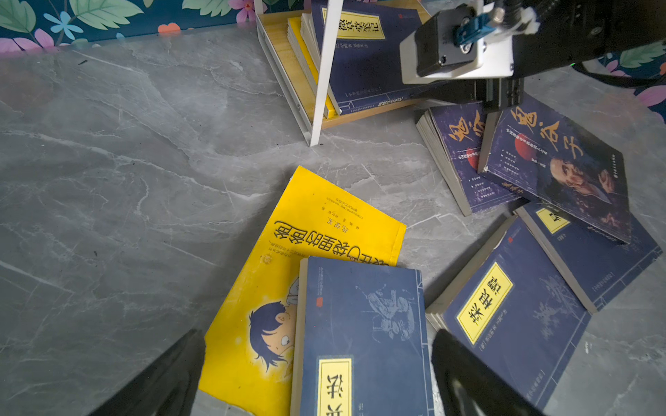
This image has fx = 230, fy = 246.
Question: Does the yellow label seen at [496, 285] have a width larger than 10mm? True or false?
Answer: true

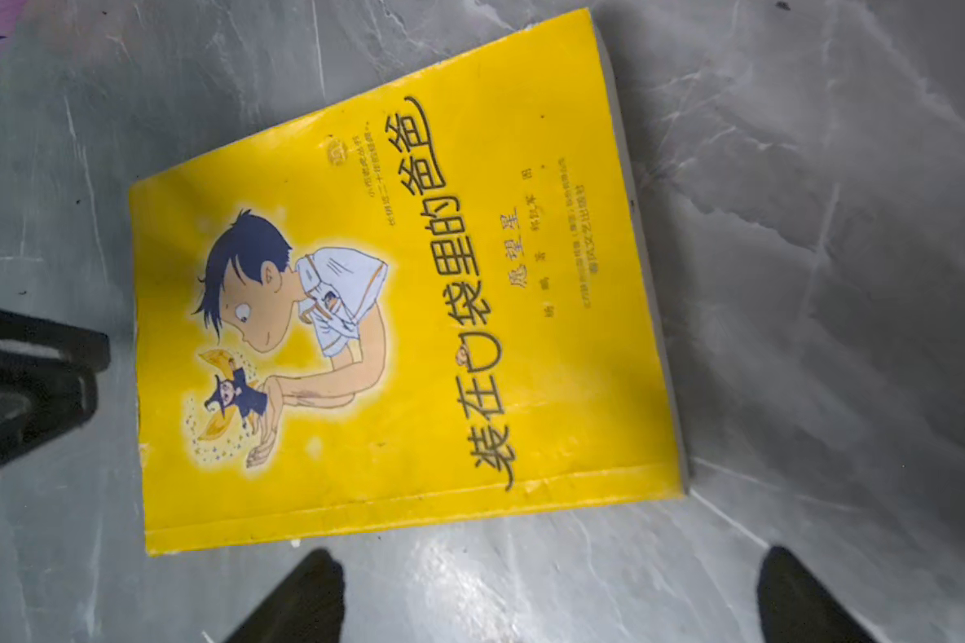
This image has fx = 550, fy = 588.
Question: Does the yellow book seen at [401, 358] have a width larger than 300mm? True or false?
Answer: false

